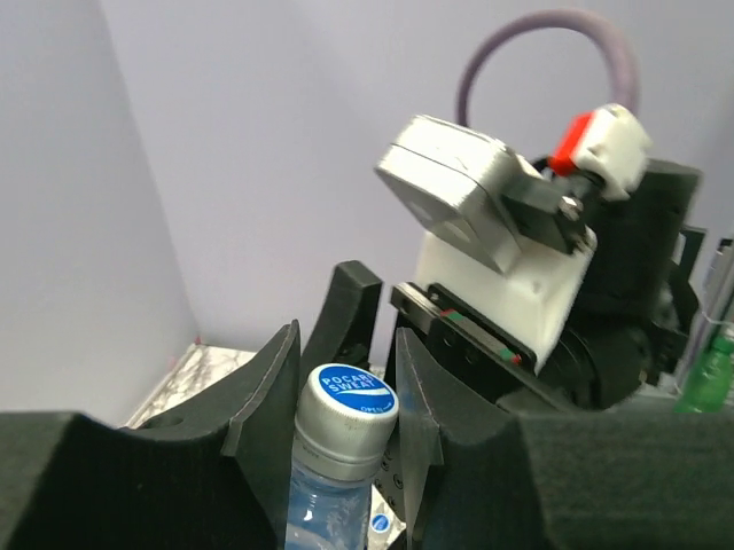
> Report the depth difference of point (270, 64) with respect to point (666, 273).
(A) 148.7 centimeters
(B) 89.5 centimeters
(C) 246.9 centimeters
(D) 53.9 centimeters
D
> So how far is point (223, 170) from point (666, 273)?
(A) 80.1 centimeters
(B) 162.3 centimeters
A
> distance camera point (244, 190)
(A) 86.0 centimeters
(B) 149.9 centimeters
A
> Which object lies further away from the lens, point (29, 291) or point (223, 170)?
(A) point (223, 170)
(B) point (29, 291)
A
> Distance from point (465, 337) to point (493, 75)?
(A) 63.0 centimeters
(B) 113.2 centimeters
A
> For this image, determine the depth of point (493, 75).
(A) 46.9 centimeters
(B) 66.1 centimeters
B
